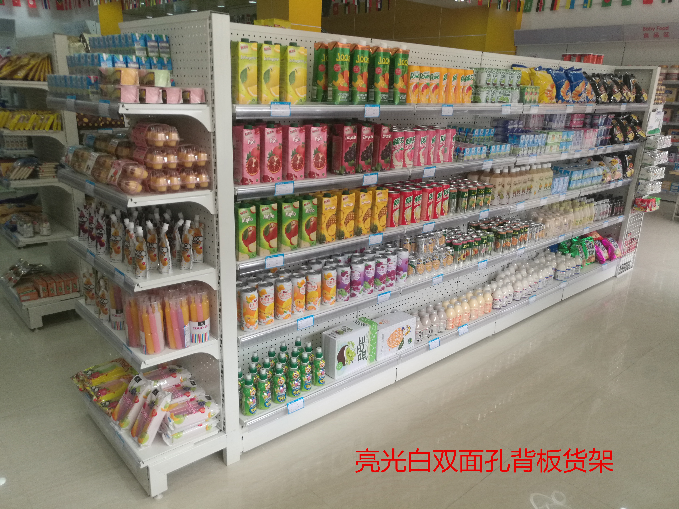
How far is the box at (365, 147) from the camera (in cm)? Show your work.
Endpoints: (365, 122), (363, 172)
True size ~ 21.6 cm
Apparent size = sqrt((365 - 363)**2 + (172 - 122)**2) = 50 px
Focal length ~ 530 px
Depth = focal length * true size / apparent size = 530 * 21.6 / 50 = 229.0 cm
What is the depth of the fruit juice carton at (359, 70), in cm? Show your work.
Endpoints: (359, 44), (358, 104)
True size ~ 24.8 cm
Apparent size = sqrt((359 - 358)**2 + (104 - 44)**2) = 60 px
Depth = focal length * true size / apparent size = 530 * 24.8 / 60 = 219.1 cm
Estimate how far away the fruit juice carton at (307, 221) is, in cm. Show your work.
Endpoints: (308, 194), (307, 247)
True size ~ 21.4 cm
Apparent size = sqrt((308 - 307)**2 + (247 - 194)**2) = 53 px
Depth = focal length * true size / apparent size = 530 * 21.4 / 53 = 214.0 cm
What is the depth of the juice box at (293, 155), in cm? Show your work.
Endpoints: (293, 123), (293, 180)
True size ~ 21.9 cm
Apparent size = 180 - 123 = 57 px
Depth = focal length * true size / apparent size = 530 * 21.9 / 57 = 203.6 cm
